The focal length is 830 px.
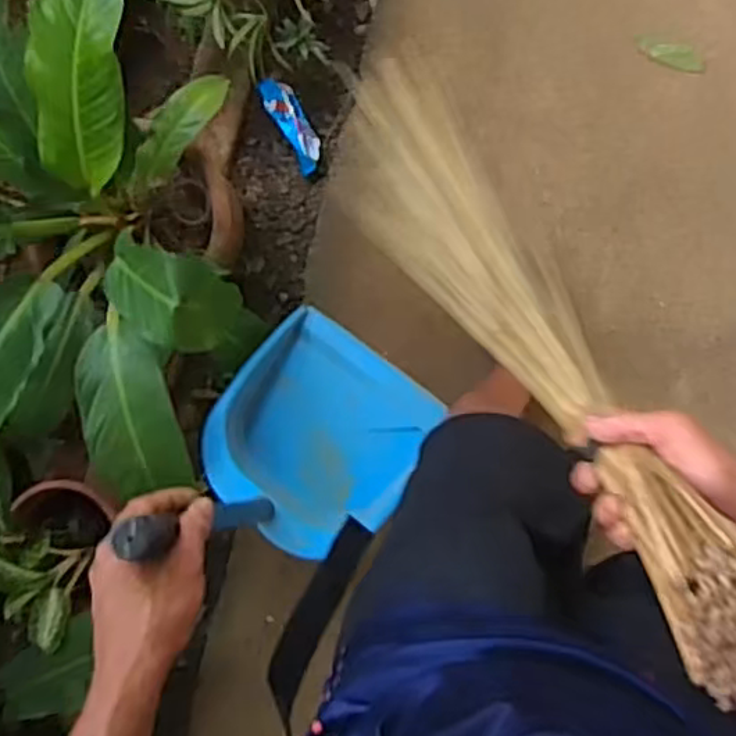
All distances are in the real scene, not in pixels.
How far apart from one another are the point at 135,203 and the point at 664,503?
2.832ft

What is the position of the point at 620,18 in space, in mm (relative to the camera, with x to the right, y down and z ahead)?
(393, -545, 1215)

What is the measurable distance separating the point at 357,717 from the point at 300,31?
99.4cm

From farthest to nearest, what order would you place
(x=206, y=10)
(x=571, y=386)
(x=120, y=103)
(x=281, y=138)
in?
(x=281, y=138)
(x=206, y=10)
(x=120, y=103)
(x=571, y=386)

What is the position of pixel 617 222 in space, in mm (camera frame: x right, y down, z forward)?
(389, -228, 1255)

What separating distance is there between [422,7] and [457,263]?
686 millimetres

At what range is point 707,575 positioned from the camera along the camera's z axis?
48.0cm

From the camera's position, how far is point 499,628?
60.2cm

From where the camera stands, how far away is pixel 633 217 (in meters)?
1.249

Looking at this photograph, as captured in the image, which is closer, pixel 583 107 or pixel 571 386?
pixel 571 386

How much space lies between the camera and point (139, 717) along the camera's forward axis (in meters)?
0.547

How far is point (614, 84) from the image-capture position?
122.5cm

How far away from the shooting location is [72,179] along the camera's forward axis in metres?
1.000

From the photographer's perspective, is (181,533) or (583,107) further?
(583,107)

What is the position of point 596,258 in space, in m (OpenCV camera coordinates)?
(0.359, -0.173, 1.269)

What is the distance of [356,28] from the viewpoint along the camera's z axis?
4.306 feet

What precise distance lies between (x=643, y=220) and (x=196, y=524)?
0.889m

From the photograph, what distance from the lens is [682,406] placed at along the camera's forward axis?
1260mm

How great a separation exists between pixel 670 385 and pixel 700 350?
0.070 meters

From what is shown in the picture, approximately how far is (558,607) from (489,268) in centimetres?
29.4

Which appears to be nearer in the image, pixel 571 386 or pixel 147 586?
pixel 147 586

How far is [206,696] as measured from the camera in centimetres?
141.6

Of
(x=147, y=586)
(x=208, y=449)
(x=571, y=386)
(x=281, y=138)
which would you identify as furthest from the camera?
(x=281, y=138)
